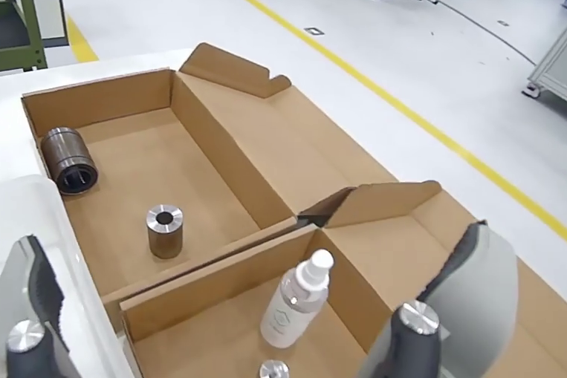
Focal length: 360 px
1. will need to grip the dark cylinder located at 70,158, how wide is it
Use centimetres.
5 centimetres
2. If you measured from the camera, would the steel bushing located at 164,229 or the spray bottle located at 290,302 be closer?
the spray bottle
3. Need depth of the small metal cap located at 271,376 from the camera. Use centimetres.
30 centimetres
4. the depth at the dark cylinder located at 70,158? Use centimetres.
41 centimetres
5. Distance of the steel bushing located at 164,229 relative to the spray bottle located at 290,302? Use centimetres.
15 centimetres
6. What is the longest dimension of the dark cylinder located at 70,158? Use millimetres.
85 millimetres
